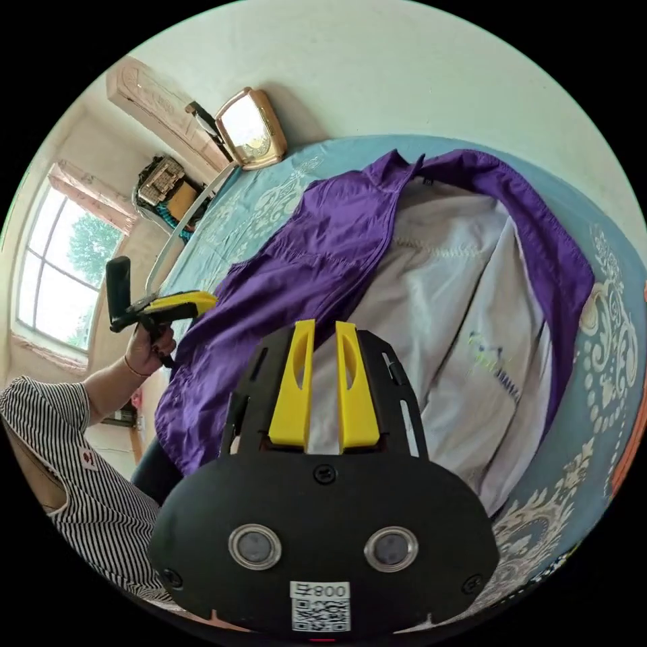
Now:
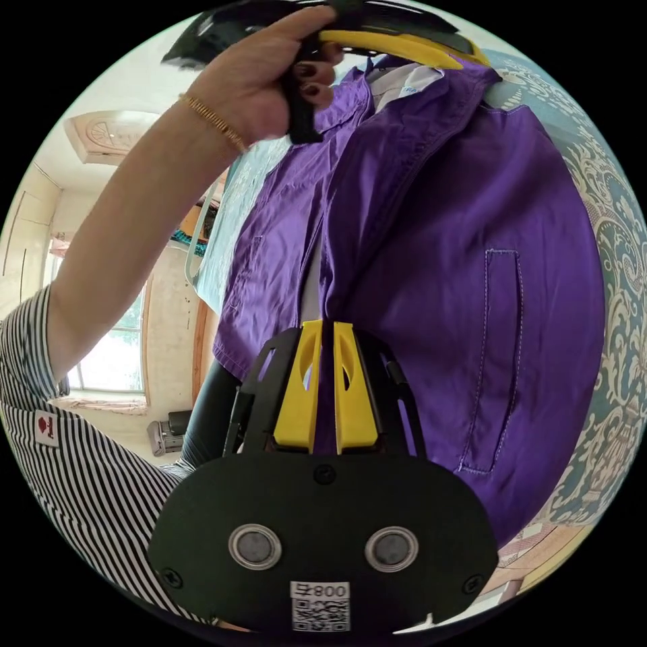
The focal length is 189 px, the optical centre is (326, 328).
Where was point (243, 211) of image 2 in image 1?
[206, 273]
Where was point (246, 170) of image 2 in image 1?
[232, 204]
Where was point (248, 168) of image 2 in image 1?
[235, 204]
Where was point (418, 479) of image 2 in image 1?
on the gripper
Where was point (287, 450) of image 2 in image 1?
on the gripper
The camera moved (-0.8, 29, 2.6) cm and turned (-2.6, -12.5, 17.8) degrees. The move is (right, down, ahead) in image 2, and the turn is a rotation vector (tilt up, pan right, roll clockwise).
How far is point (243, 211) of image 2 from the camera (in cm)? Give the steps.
Match in image 1: (206, 273)
Lens distortion: too large to triangulate
Depth ≈ 50.8 cm
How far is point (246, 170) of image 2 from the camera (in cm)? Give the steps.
Match in image 1: (232, 204)
Lens distortion: too large to triangulate
Depth ≈ 60.6 cm
